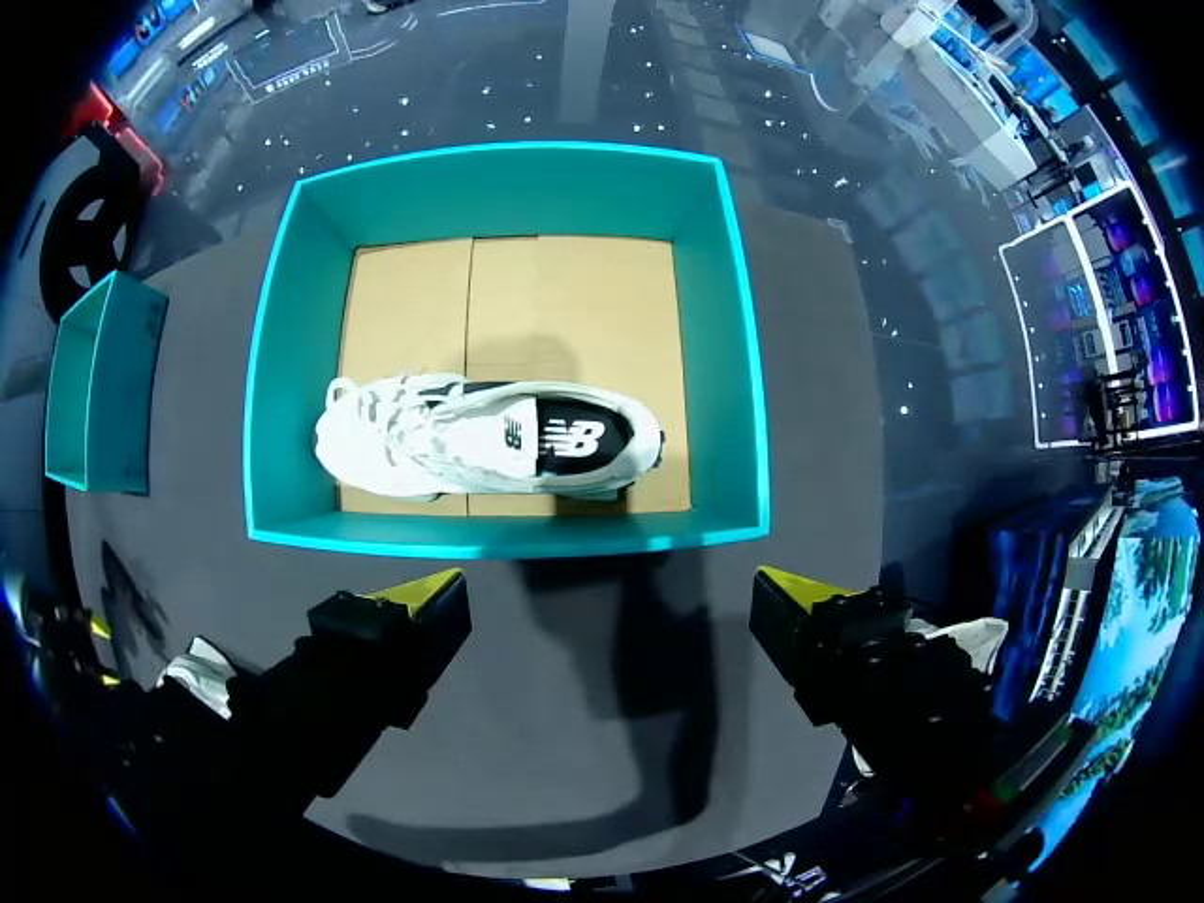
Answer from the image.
Q: Could you tell me whether the white laced sneaker would fit into a gap 0.05 metres wide?
A: No.
Q: Estimate the distance between the camera and the white laced sneaker.
A: 0.267 metres.
